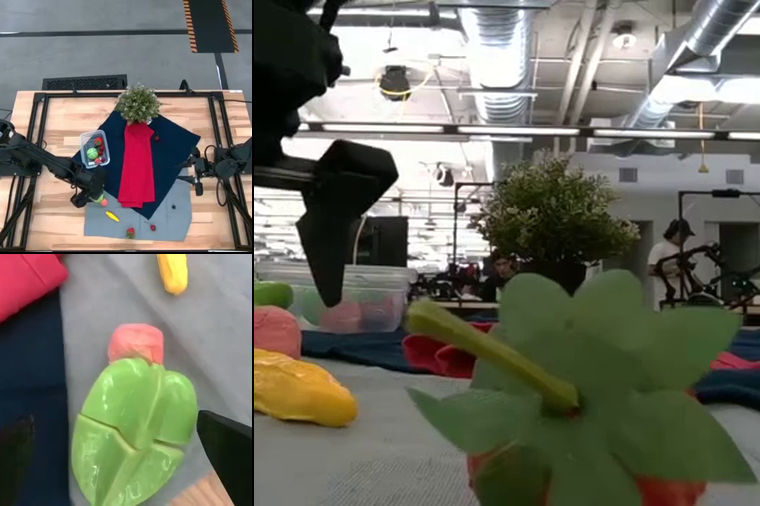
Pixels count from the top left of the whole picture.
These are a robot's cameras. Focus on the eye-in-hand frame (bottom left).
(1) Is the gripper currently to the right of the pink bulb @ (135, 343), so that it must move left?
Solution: No.
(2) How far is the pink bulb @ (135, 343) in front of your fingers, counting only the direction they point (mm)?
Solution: 25 mm.
